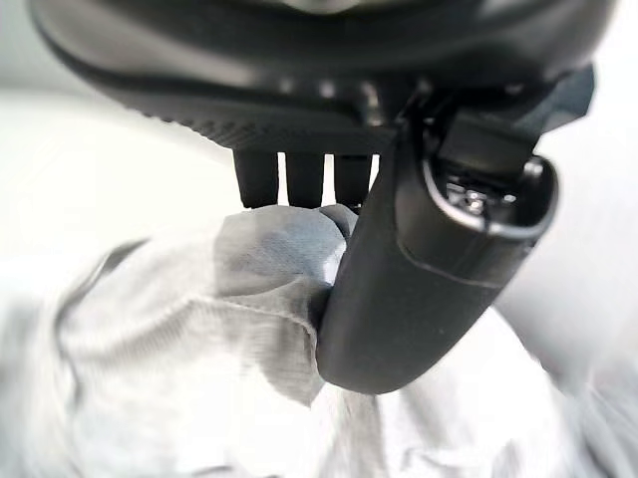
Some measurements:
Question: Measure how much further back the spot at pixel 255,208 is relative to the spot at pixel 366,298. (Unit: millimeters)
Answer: 48 millimetres.

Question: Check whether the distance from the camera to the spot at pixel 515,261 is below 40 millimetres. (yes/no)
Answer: No.

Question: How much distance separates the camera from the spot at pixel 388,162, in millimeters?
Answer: 59 millimetres.

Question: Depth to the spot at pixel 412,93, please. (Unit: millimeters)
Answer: 52 millimetres.

